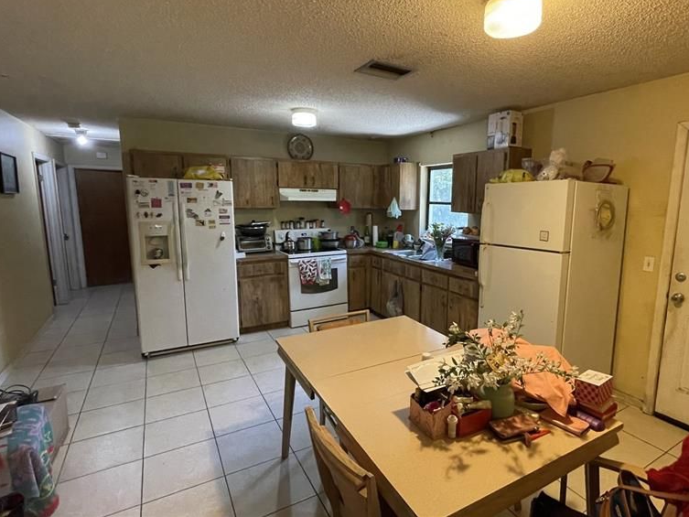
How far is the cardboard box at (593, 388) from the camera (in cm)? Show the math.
Endpoints: (574, 388), (613, 388)
Physical size ≈ 14.6 cm
Size in the image = 613 − 574 = 39 px
Focal length ≈ 370 px
Depth = focal length × physical size / size in the image = 370 × 14.6 / 39 = 138.5 cm
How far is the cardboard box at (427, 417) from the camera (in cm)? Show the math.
Endpoints: (409, 405), (451, 414)
Physical size ≈ 14.7 cm
Size in the image = √((451 − 409)² + (414 − 405)²) = 43 px
Depth = focal length × physical size / size in the image = 370 × 14.7 / 43 = 126.5 cm
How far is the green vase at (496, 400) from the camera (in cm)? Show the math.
Endpoints: (479, 397), (515, 397)
Physical size ≈ 13.1 cm
Size in the image = 515 − 479 = 36 px
Depth = focal length × physical size / size in the image = 370 × 13.1 / 36 = 134.6 cm
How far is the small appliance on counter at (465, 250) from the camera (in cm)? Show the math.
Endpoints: (466, 236), (466, 266)
Physical size ≈ 30.3 cm
Size in the image = 266 − 236 = 30 px
Depth = focal length × physical size / size in the image = 370 × 30.3 / 30 = 373.7 cm
